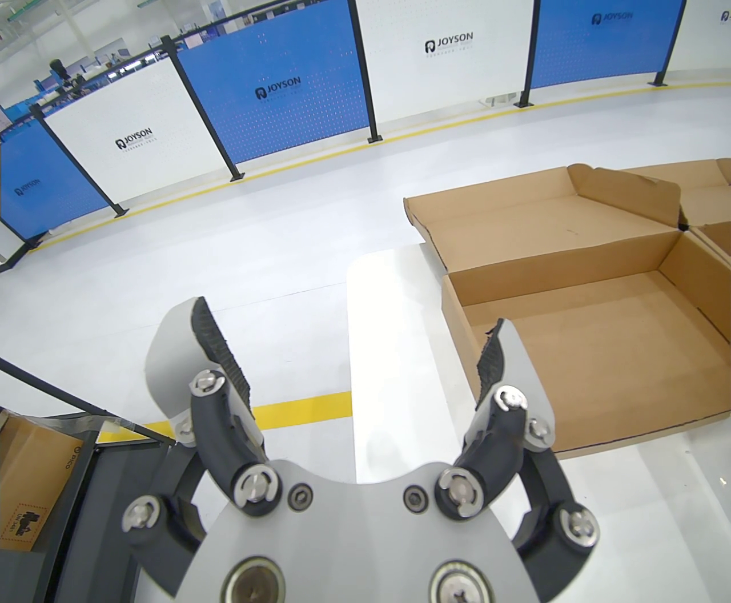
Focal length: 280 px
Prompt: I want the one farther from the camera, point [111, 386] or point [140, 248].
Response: point [140, 248]

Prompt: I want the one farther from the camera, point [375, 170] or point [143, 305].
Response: point [375, 170]

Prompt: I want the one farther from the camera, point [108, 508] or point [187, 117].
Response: point [187, 117]

